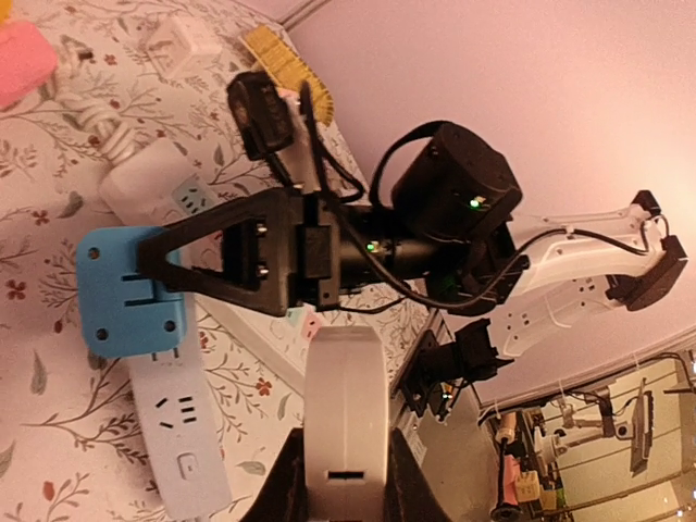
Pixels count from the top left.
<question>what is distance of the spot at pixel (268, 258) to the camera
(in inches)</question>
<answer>Its depth is about 7.1 inches.</answer>
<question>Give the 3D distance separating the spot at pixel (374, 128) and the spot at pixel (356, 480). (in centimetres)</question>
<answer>That's roughly 75.5 centimetres.</answer>
